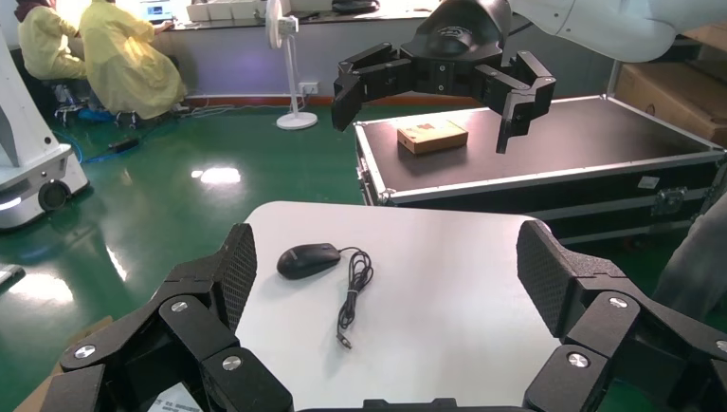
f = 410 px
Which object lies further away from the lens, the mouse at (309, 260) or the spot at pixel (374, 387)?
[1] the mouse at (309, 260) [2] the spot at pixel (374, 387)
Answer: 1
So how far is the mouse at (309, 260) from the spot at pixel (121, 271)?
[1] 85 cm [2] 174 cm
Answer: 2
Say which is more distant from the camera: the spot at pixel (293, 169) or the spot at pixel (121, 271).
[1] the spot at pixel (121, 271) [2] the spot at pixel (293, 169)
Answer: 2
I need to know if the spot at pixel (612, 175) is closer than 400 cm to the camera.
[1] Yes [2] No
Answer: 1
